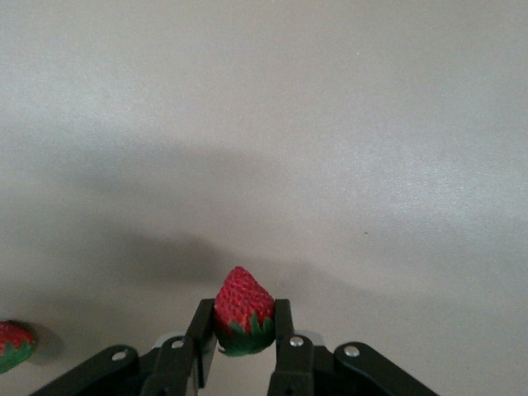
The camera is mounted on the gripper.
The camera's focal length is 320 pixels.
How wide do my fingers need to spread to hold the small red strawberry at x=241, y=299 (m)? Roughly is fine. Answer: Around 0.03 m
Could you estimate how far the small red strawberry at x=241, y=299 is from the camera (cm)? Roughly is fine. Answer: Around 14 cm
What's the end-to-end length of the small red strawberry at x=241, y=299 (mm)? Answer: Around 39 mm
